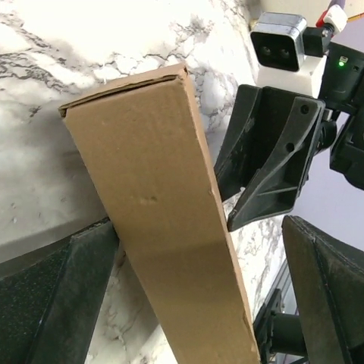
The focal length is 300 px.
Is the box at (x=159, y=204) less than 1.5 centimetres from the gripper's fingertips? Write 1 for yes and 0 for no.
0
